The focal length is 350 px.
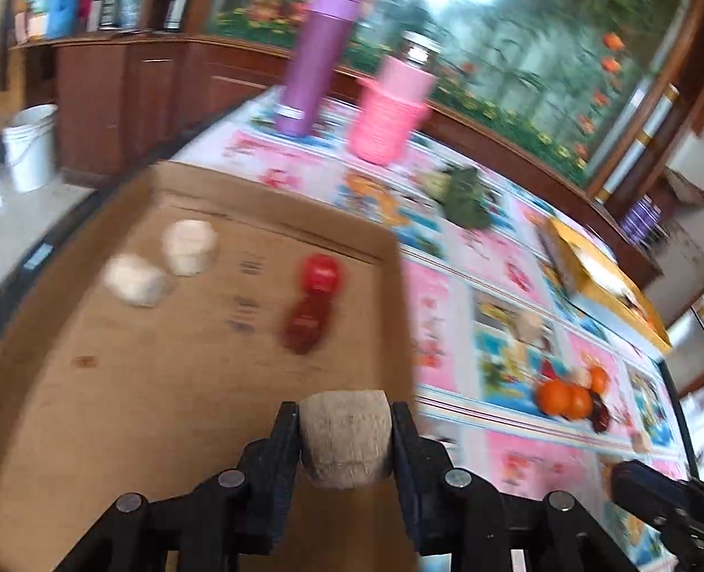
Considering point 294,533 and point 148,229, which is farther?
point 148,229

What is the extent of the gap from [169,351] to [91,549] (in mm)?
138

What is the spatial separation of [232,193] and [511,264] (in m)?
0.327

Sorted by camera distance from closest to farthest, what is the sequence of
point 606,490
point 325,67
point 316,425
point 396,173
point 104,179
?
1. point 316,425
2. point 606,490
3. point 325,67
4. point 396,173
5. point 104,179

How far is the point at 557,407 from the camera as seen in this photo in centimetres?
23.4

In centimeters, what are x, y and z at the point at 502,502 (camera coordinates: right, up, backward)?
(3.6, -4.9, -6.4)

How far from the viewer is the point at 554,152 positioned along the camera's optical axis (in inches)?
48.71

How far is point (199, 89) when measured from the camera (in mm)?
1128

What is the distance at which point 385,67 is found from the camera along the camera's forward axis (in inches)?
14.56

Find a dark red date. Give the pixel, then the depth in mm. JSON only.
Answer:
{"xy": [307, 325], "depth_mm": 191}

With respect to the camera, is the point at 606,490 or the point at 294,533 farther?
the point at 606,490

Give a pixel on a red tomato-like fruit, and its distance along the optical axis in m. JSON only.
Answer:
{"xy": [322, 274], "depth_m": 0.223}

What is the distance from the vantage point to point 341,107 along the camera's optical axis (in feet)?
1.862

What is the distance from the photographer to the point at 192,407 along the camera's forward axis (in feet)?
0.507

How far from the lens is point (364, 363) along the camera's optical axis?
0.216 meters

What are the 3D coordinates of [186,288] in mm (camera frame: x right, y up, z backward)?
(-105, 0, -204)

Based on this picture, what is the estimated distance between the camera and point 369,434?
0.099 m

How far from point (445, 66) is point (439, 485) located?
1.416 m

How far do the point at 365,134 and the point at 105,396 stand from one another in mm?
407

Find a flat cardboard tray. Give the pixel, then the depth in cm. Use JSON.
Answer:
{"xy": [121, 393], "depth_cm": 14.3}

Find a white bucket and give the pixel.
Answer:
(30, 147)
